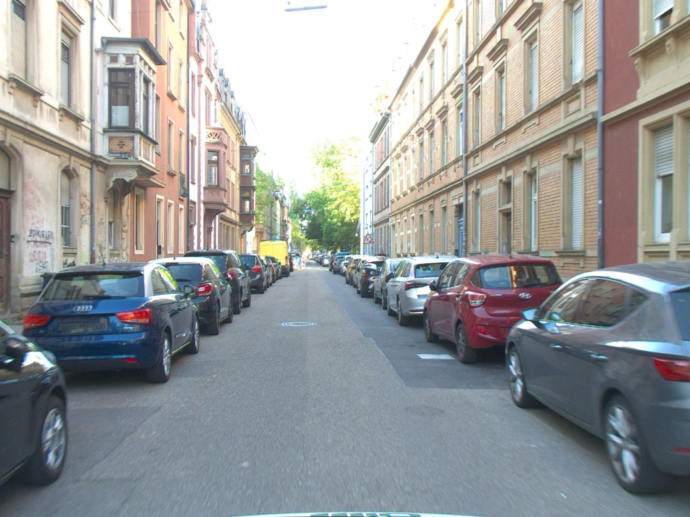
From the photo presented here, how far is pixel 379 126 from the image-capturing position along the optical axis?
2165 inches

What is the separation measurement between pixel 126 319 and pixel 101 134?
1356 cm

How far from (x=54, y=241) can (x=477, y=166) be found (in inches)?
571

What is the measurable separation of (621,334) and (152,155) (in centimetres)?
1917

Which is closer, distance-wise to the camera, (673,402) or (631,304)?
(673,402)

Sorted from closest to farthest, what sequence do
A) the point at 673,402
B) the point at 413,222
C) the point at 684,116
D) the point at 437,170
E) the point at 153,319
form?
the point at 673,402
the point at 153,319
the point at 684,116
the point at 437,170
the point at 413,222

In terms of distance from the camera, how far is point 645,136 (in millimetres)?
12502

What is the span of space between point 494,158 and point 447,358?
43.7 ft

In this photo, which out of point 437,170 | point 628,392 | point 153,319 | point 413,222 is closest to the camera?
point 628,392

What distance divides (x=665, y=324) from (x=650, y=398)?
0.48 m

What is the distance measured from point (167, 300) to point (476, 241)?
59.5 feet

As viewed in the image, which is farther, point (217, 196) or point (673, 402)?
point (217, 196)

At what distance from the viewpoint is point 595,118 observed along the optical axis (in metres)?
14.4

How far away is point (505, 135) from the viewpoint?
21215 mm

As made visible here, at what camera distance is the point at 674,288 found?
183 inches

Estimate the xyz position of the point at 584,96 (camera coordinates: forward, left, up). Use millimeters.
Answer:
(15351, -5233, 3375)

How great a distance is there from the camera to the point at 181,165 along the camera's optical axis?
3365 centimetres

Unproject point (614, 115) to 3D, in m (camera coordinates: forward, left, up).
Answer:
(13.50, -5.18, 2.62)

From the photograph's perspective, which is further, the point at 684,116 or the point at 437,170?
the point at 437,170

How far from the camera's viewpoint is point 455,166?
28.2 m

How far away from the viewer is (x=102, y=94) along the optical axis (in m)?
20.0

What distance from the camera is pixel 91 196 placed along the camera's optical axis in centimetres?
1932

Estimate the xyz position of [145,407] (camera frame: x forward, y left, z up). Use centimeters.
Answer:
(688, 198, -141)
